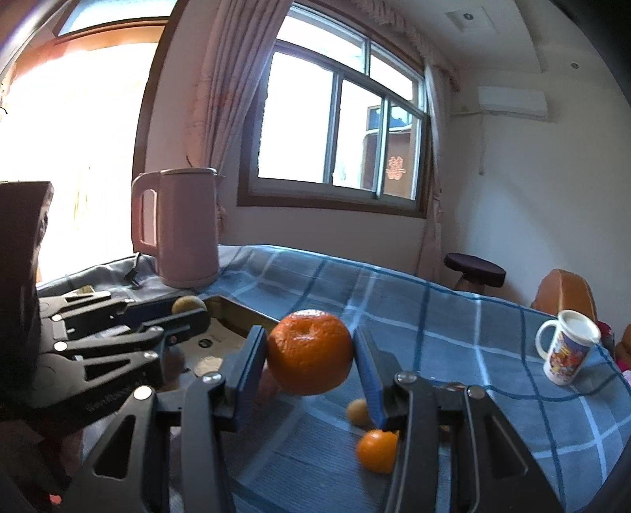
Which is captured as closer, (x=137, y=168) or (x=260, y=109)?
(x=137, y=168)

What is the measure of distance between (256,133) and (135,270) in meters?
1.003

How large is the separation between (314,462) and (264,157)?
4.594 ft

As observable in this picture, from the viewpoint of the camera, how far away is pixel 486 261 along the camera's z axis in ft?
6.461

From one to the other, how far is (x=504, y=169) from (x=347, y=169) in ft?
5.497

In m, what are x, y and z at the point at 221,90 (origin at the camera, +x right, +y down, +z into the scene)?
(-0.393, -0.818, 0.824)

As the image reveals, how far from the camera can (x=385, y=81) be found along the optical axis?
1.598 m

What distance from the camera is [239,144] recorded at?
106.8 cm

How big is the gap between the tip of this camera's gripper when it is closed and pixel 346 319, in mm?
245

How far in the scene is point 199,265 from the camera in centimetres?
43.8

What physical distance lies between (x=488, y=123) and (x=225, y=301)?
9.342 ft

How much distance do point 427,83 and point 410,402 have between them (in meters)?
2.642

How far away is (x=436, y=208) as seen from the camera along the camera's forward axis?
214.7cm

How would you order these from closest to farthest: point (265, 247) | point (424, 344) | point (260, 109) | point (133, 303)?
point (133, 303), point (424, 344), point (265, 247), point (260, 109)

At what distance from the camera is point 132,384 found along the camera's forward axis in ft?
0.252

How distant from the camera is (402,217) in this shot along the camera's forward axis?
6.646ft

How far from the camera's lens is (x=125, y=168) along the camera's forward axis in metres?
0.838

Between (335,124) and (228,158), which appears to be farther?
(335,124)

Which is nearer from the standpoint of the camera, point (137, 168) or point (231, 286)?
point (231, 286)

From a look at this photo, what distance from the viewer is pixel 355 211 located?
1675 mm

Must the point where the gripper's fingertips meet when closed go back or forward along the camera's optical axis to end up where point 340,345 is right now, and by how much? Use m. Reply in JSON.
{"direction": "back", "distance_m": 0.020}

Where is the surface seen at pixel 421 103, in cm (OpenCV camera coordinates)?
(116.9, -171.2, 185.0)

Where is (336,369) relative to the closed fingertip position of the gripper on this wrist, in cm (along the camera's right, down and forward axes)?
(1.2, 1.0, -2.4)

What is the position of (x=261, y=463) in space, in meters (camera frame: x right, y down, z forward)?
(-0.036, 0.149, 0.140)

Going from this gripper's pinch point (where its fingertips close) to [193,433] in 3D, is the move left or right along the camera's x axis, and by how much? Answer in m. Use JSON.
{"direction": "left", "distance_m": 0.033}

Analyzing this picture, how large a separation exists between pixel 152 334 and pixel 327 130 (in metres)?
1.663

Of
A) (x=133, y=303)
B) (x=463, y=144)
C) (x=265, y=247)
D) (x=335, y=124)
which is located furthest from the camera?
(x=463, y=144)
